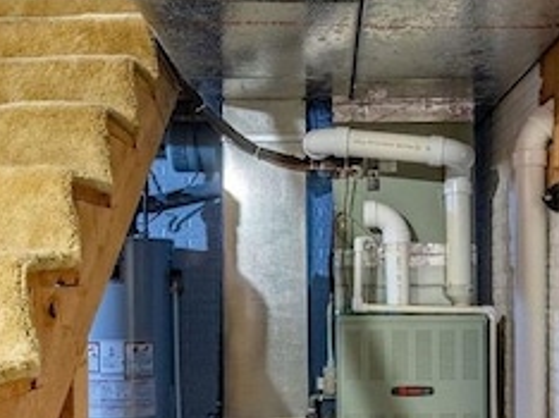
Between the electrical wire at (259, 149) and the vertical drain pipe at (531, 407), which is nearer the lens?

the vertical drain pipe

